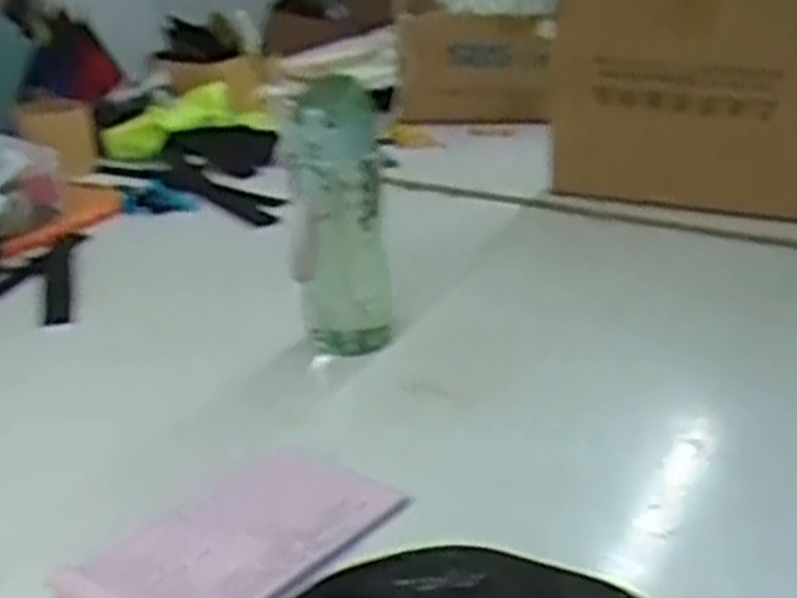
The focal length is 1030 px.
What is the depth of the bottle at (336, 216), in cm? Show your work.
Edges: (324, 78), (348, 356)
Actual size: about 22.2 cm
Size in the image = sqrt((348 - 324)^2 + (356 - 78)^2) = 279 px
Depth = focal length * actual size / size in the image = 1030 * 22.2 / 279 = 82.0 cm
